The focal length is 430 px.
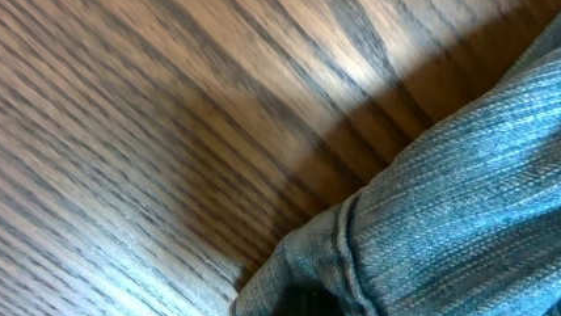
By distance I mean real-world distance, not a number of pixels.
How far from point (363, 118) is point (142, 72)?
0.155ft

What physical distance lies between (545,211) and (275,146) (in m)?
0.055

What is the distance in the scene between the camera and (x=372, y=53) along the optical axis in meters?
0.089

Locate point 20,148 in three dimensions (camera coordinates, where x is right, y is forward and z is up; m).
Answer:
(-0.054, 0.092, 0.002)

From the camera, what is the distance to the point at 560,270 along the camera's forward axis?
0.075 meters

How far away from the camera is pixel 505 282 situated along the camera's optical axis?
0.254 feet

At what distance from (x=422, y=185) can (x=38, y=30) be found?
0.080 metres

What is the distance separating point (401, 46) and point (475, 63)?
0.017m

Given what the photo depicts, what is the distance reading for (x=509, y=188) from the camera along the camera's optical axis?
7.7 cm

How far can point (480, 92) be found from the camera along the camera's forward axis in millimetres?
92

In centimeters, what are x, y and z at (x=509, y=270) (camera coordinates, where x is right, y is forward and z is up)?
(4.3, 7.8, -2.1)

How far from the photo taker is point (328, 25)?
8.7cm

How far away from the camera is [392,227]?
3.15 inches

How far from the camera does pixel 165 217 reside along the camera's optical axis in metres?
0.098

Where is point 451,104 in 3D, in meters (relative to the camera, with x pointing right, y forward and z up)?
(0.038, 0.093, 0.012)

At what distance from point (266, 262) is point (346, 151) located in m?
0.031

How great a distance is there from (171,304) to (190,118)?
46 millimetres

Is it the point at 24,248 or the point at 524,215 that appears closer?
the point at 524,215

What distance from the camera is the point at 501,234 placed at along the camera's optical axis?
0.078 metres

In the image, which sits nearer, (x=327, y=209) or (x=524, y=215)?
(x=524, y=215)
